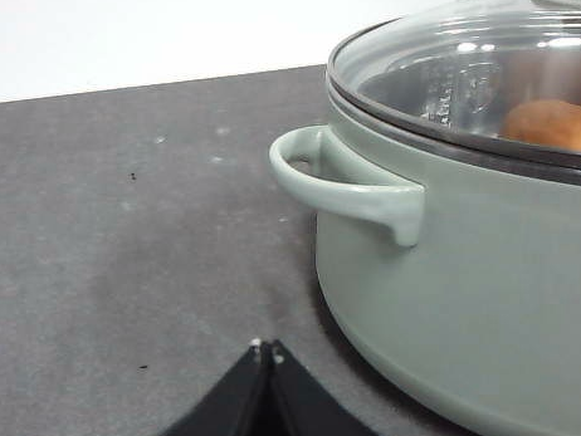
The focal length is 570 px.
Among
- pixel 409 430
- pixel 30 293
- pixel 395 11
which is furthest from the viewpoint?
pixel 395 11

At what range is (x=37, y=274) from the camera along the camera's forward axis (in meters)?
0.372

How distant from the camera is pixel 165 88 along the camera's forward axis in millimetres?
731

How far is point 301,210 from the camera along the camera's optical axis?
0.434 meters

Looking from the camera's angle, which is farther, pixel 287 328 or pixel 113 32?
pixel 113 32

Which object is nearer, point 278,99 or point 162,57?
point 278,99

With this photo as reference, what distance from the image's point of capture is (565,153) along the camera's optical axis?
17.1 centimetres

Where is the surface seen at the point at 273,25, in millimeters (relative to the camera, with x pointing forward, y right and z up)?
(767, -23, 253)

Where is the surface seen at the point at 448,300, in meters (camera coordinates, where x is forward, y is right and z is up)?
(0.208, 0.057, -0.030)

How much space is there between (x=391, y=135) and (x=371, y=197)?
2.7cm

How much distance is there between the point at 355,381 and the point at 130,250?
192 millimetres

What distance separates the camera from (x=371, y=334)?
0.250 meters

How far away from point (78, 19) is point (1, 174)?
27.2cm

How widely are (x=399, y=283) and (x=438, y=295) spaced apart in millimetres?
17

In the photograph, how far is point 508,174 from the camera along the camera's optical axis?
179mm

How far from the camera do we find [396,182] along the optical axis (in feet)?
0.671

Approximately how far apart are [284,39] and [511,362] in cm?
65.2

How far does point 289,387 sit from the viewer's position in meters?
0.104

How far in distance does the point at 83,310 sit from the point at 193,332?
7.3 centimetres

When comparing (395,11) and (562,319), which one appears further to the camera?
(395,11)

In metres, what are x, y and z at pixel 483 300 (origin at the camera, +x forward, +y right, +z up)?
(0.199, 0.066, -0.029)

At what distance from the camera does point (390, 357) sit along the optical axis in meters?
0.242

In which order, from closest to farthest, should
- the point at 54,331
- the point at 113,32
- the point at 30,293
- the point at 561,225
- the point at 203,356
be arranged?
the point at 561,225
the point at 203,356
the point at 54,331
the point at 30,293
the point at 113,32
